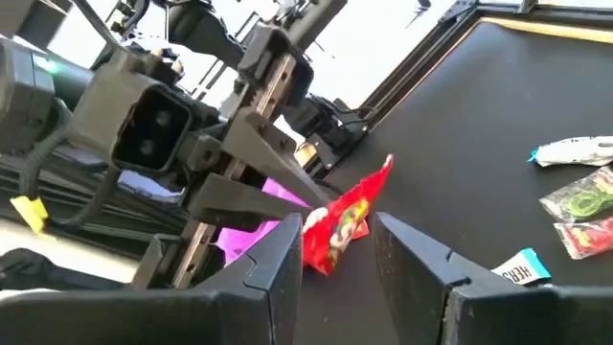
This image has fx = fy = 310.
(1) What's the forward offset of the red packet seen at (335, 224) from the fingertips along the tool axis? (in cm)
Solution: 4 centimetres.
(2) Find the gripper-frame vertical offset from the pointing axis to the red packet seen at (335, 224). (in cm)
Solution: Down 2 centimetres.
